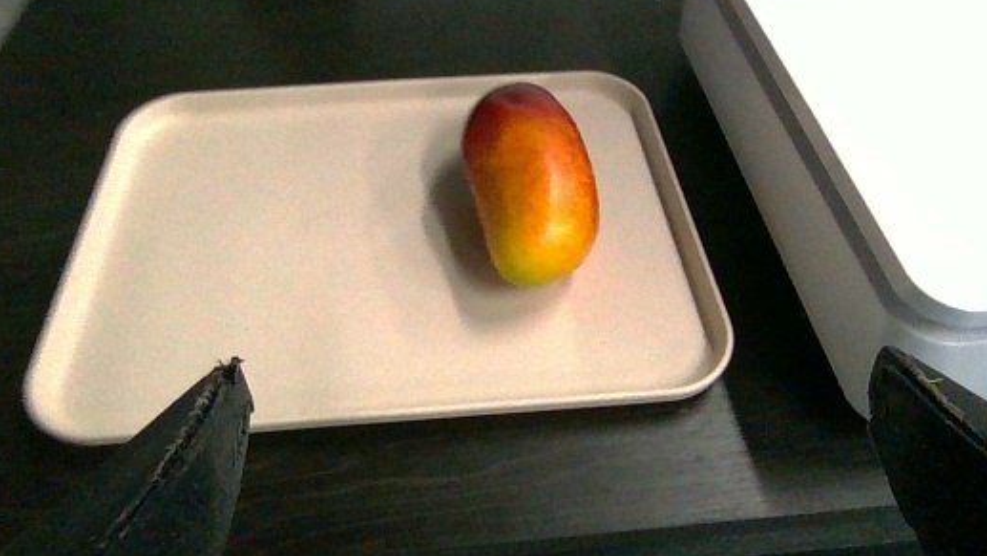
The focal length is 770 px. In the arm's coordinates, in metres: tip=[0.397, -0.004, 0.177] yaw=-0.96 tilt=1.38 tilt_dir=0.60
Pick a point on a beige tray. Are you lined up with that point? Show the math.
Beige tray: at (289, 230)
Spot straight below the gripper: below the picture
Gap right in the picture: about -0.107 m
Gap up in the picture: about 0.229 m
Picture right, in the arm's axes = (cos(yaw), sin(yaw)) = (cos(-0.96), sin(-0.96)) = (0.574, -0.819)
Picture up, in the arm's axes = (-sin(yaw), cos(yaw)) = (0.819, 0.574)
Move = gap right * picture right + gap up * picture up = -0.107 * (0.574, -0.819) + 0.229 * (0.819, 0.574) = (0.126, 0.219) m
Goal = tip + move = (0.397, -0.004) + (0.126, 0.219) = (0.523, 0.215) m
Length of the move = sqrt(0.126^2 + 0.219^2) = 0.253 m
Lined up (within 0.02 m)? 0.253 >= 0.02, so no
